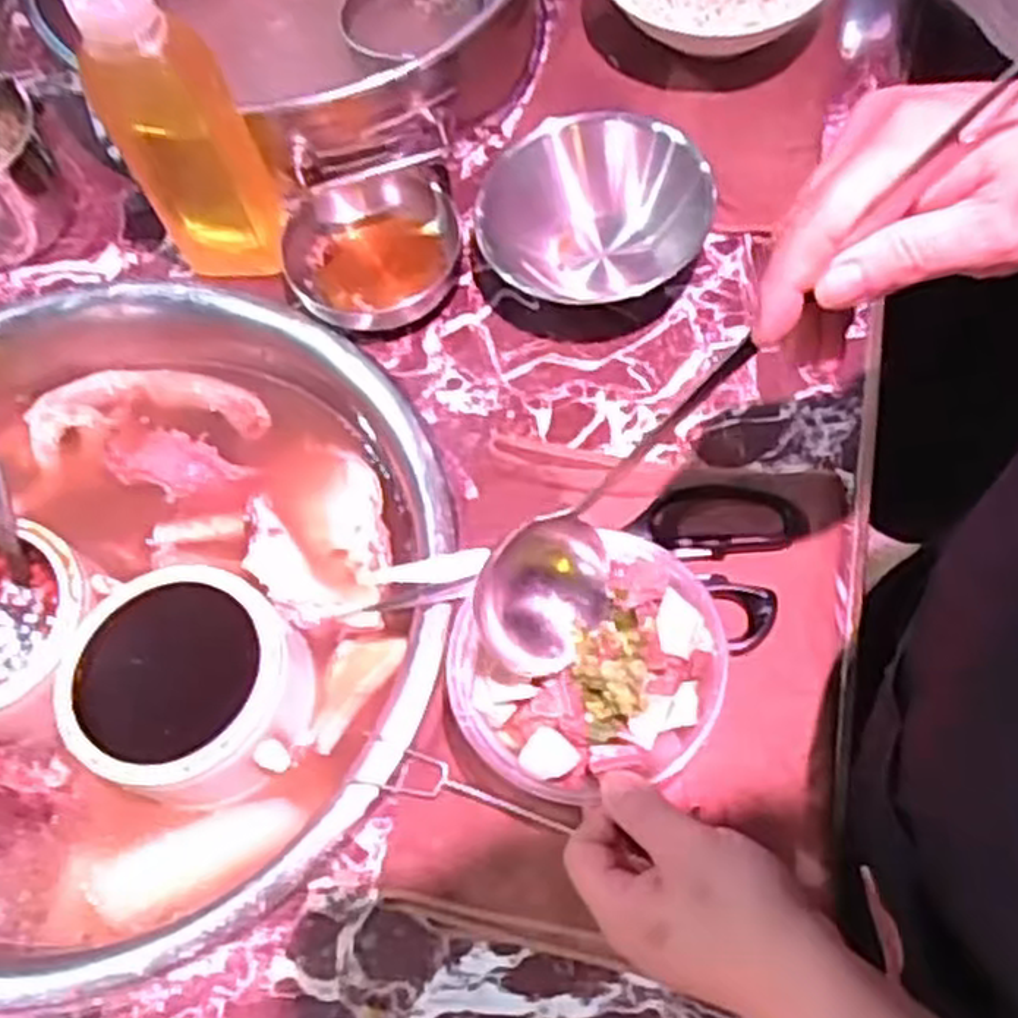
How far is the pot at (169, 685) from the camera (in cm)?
59.9
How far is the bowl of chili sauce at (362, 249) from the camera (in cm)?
67.8
